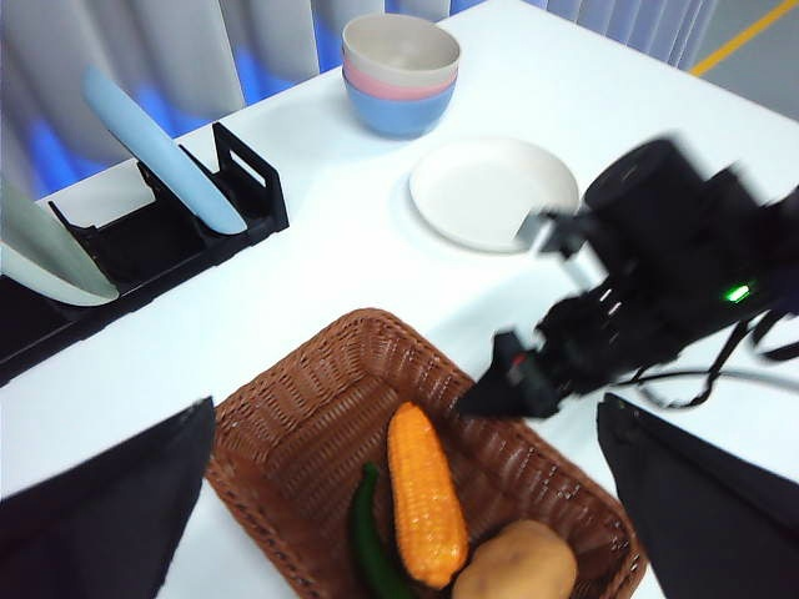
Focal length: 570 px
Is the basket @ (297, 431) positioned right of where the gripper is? nope
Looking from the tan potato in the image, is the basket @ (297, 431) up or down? up
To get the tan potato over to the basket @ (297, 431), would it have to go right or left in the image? left
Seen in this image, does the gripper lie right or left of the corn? left
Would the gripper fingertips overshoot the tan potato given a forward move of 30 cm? yep
